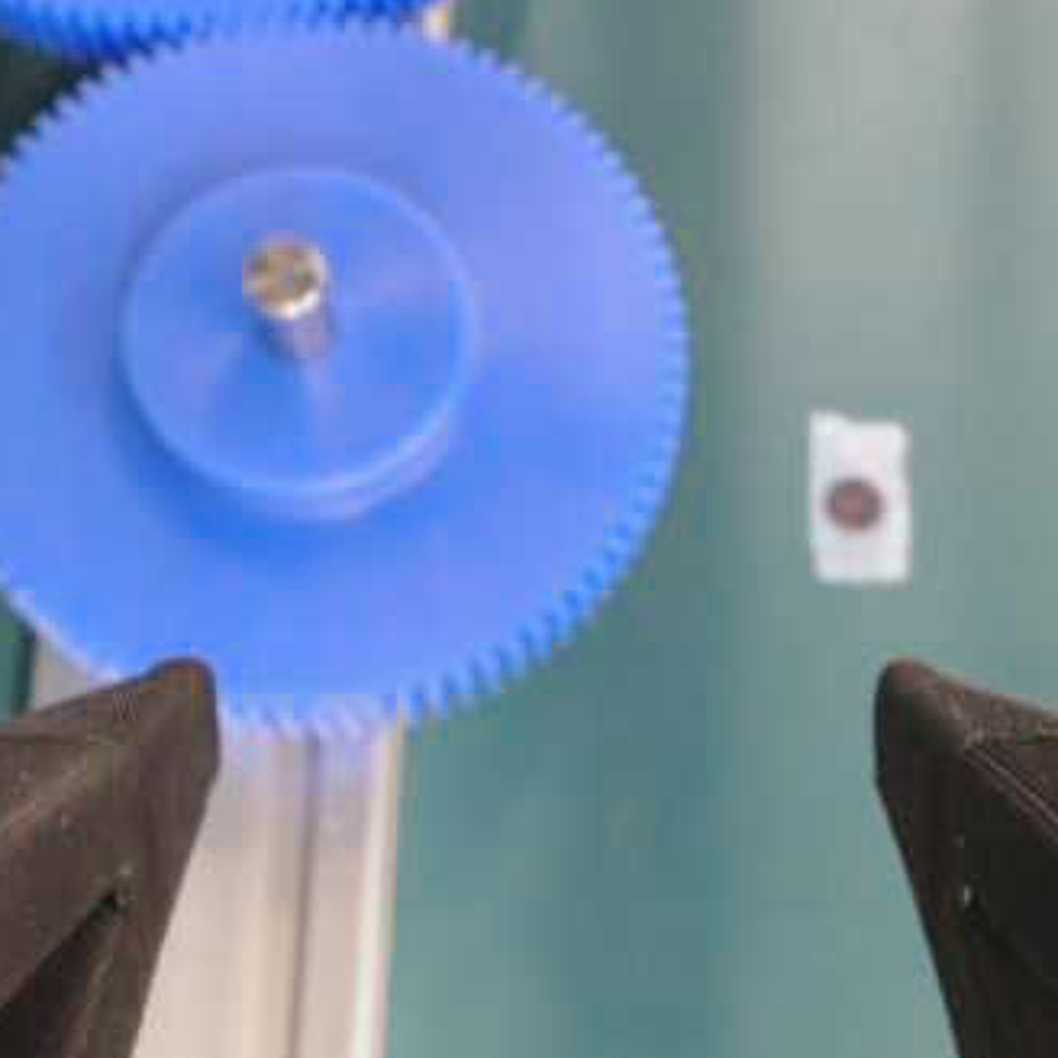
Seen from the camera, the small white tag near (859,520) lies at a depth of 16 inches.
Measured from the camera, the small gear near (308,353) is 13 inches away.
The 3D distance between the small white tag near (859,520) and the small gear near (308,353) comes to 5 inches.
